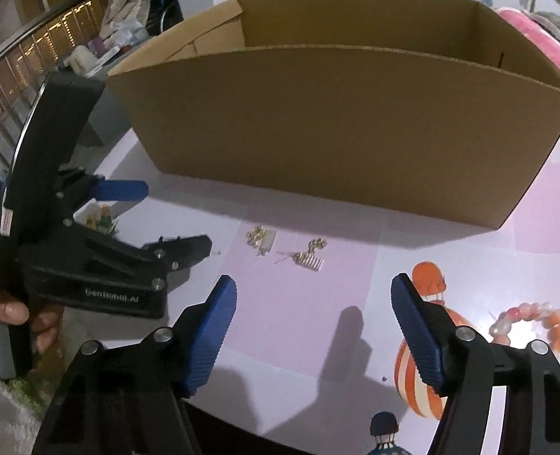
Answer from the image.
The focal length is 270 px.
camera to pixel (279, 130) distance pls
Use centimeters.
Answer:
14.6 centimeters.
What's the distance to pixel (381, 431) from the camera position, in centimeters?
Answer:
10.3 centimeters.
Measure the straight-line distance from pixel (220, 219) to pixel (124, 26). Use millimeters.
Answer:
1793 millimeters.
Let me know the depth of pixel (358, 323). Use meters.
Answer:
0.138 meters.
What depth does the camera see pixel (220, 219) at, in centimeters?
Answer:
19.9 centimeters.
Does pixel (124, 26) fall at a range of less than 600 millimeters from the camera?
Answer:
No.
